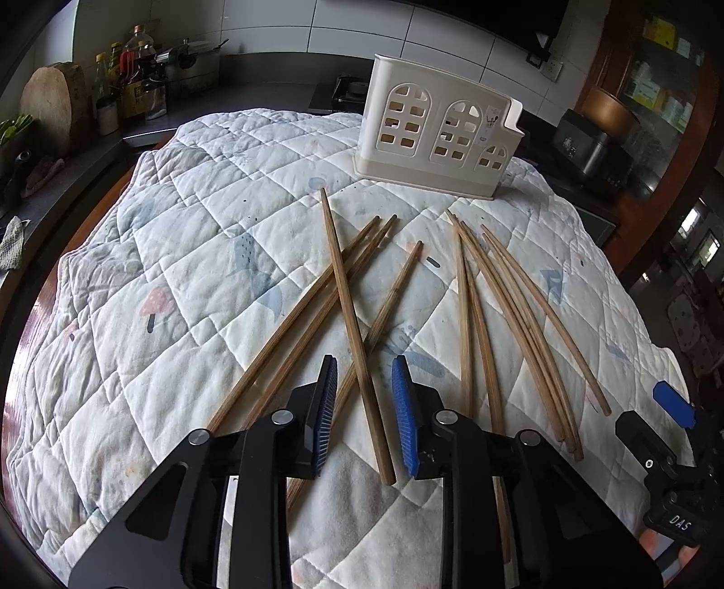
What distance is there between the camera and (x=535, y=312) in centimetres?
22.3

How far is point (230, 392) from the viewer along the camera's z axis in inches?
5.30

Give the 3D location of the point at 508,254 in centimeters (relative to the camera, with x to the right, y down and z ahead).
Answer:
(14.8, -4.0, 26.0)

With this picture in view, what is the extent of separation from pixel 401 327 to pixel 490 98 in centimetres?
25.6

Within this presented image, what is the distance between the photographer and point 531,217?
1.134 feet

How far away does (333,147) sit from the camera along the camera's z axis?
343 millimetres

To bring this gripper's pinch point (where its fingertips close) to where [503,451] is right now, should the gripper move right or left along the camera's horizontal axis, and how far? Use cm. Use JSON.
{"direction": "right", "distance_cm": 4.1}

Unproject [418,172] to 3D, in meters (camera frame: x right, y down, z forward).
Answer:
(0.062, -0.140, 0.300)

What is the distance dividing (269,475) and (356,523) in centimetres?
9.0

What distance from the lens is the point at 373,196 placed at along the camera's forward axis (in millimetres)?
277

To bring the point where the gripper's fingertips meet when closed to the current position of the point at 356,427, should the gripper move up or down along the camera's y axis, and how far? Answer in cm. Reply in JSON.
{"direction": "down", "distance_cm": 3.7}

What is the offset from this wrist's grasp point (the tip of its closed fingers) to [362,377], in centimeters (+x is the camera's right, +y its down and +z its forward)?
(-0.1, 1.0, 1.5)

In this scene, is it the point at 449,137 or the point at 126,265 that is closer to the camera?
the point at 126,265

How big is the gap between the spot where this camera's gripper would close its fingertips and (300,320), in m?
0.059

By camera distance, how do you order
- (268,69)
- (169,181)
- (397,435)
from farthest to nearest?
1. (268,69)
2. (169,181)
3. (397,435)

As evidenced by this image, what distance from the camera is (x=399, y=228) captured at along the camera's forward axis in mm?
253

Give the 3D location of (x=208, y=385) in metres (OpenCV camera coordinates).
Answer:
(-0.089, 0.052, 0.134)

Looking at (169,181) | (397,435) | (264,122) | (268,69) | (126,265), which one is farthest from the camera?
(268,69)

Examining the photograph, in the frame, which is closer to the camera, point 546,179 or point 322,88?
point 546,179

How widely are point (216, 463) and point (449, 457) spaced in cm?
6.6

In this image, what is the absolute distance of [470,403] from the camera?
151 millimetres

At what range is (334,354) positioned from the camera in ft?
0.534

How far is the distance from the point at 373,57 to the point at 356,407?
3.507ft

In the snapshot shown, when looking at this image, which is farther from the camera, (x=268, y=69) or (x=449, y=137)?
(x=268, y=69)

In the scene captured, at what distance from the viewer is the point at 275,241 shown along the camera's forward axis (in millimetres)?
213

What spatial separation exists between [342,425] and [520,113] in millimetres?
392

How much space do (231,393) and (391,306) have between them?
116 millimetres
